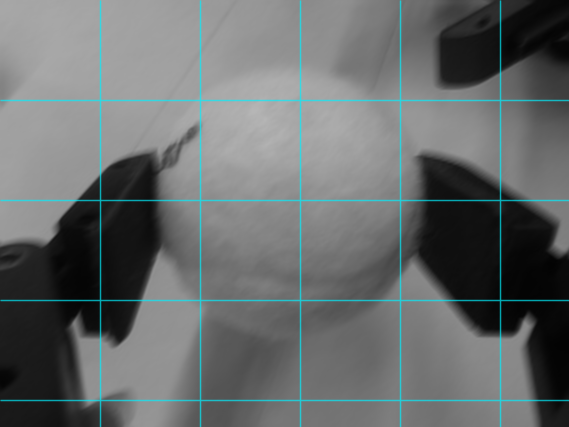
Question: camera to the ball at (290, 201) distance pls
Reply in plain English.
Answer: The depth is 7.8 centimeters.

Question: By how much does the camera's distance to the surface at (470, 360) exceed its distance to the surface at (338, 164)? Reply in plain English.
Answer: Looks like 6.3 centimeters.

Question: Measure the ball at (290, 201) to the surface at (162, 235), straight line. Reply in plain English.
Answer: Estimated: 3.9 centimeters.

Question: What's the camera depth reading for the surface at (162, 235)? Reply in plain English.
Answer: I'd estimate 9.8 centimeters.

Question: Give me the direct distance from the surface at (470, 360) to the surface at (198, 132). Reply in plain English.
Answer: They're about 12.4 centimeters apart.

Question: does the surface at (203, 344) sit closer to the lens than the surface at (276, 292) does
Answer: no

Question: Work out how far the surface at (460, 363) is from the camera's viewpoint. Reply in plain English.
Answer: Looks like 14.1 centimeters.

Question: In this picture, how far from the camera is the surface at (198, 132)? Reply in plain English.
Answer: Roughly 8.6 centimeters.

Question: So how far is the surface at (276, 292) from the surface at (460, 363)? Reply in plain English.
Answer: Close to 9.4 centimeters.

